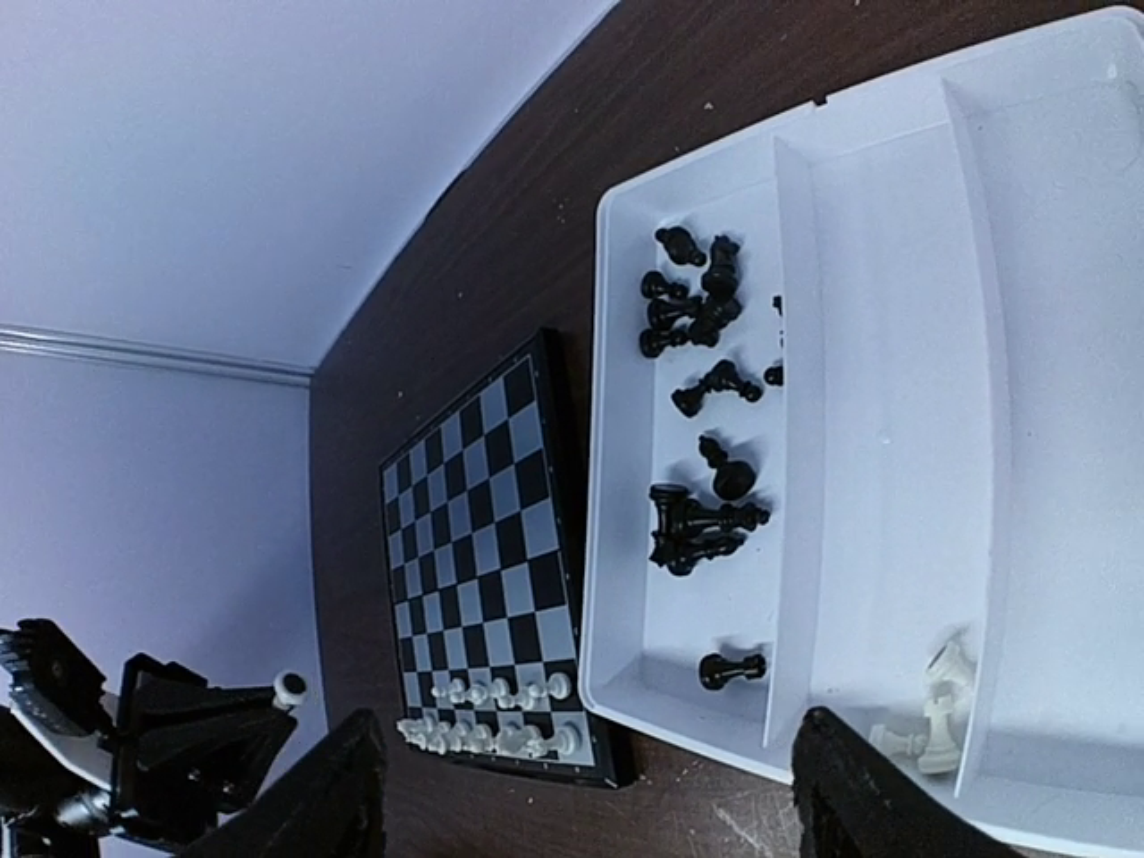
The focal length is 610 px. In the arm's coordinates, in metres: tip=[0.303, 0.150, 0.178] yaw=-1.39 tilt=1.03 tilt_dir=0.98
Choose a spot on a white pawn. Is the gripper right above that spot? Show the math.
White pawn: at (942, 755)
Going straight down, the gripper lands at: (928, 625)
Error right in the image ≈ 0.009 m
Error up in the image ≈ -0.048 m
Image right, in the arm's axes = (cos(yaw), sin(yaw)) = (cos(-1.39), sin(-1.39)) = (0.180, -0.984)
Image up, in the arm's axes = (-sin(yaw), cos(yaw)) = (0.984, 0.180)
Move = error right * image right + error up * image up = 0.009 * (0.180, -0.984) + (-0.048) * (0.984, 0.180) = (-0.046, -0.017) m
New position = tip + move = (0.303, 0.150) + (-0.046, -0.017) = (0.257, 0.133) m
Distance to move = sqrt((-0.046)^2 + (-0.017)^2) = 0.049 m
Lined up (within 0.02 m)? 0.049 >= 0.02, so no
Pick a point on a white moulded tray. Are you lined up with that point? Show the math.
White moulded tray: at (939, 218)
Going straight down, the gripper lands at: (928, 625)
Error right in the image ≈ 0.028 m
Error up in the image ≈ 0.155 m
Image right, in the arm's axes = (cos(yaw), sin(yaw)) = (cos(-1.39), sin(-1.39)) = (0.180, -0.984)
Image up, in the arm's axes = (-sin(yaw), cos(yaw)) = (0.984, 0.180)
Move = error right * image right + error up * image up = 0.028 * (0.180, -0.984) + 0.155 * (0.984, 0.180) = (0.158, 0.000) m
New position = tip + move = (0.303, 0.150) + (0.158, 0.000) = (0.461, 0.150) m
Distance to move = sqrt(0.158^2 + 0.000^2) = 0.158 m
Lined up (within 0.02 m)? 0.158 >= 0.02, so no
